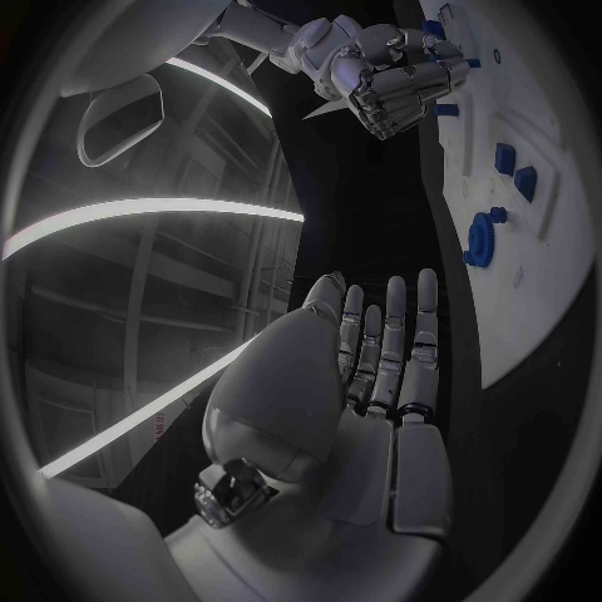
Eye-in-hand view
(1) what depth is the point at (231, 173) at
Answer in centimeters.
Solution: Roughly 229.9 cm from the viewpoint.
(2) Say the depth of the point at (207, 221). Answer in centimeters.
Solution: 200.5 cm or so.
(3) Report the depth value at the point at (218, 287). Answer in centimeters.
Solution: The camera is 205.3 cm from the point at (218, 287).
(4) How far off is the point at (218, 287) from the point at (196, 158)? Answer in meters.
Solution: That's roughly 1.518 m.
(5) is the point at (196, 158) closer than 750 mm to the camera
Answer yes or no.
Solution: No
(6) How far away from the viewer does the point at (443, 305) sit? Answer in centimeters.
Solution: Roughly 72.9 cm.
